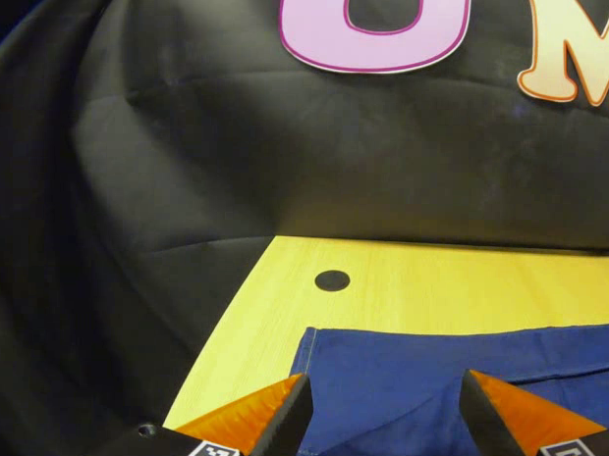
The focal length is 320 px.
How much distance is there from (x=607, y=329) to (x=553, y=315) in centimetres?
9.0

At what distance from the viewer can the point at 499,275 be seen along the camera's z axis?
42.5 cm

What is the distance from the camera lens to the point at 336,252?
1.674 ft

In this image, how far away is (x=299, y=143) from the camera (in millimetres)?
431

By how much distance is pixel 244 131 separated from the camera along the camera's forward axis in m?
0.431

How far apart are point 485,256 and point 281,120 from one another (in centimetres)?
41.4

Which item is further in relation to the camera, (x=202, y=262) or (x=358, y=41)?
(x=202, y=262)

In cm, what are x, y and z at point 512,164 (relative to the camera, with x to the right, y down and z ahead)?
(29.1, -11.3, 37.2)

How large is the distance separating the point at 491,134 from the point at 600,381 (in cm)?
39.1

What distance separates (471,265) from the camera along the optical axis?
455mm

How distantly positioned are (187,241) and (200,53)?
14.57 inches

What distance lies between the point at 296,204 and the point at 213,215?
0.150 meters

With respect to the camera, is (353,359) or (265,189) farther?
(265,189)

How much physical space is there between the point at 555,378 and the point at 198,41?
25.54 inches

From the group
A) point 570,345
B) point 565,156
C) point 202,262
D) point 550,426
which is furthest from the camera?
point 202,262

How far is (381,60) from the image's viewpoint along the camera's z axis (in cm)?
32.4

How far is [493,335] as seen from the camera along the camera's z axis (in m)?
0.303

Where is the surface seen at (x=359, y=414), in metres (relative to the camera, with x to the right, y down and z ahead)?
(0.041, 0.203, 0.250)

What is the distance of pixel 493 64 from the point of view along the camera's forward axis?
288mm

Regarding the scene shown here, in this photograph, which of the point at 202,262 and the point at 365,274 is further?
the point at 202,262

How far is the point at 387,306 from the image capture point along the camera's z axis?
39.3 cm

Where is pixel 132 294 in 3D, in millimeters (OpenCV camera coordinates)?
(-405, 156, 629)

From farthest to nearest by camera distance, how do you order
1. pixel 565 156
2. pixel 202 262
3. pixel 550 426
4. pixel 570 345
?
pixel 202 262 > pixel 565 156 > pixel 570 345 > pixel 550 426
